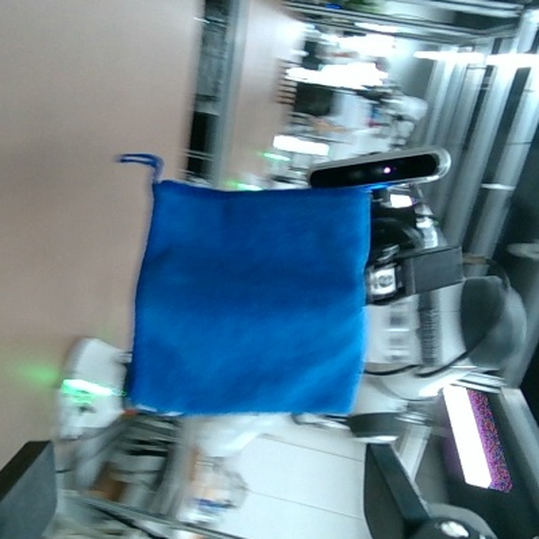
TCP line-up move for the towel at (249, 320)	13 millimeters right / 24 millimeters up
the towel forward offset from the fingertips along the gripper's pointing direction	139 millimeters
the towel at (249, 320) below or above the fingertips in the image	above
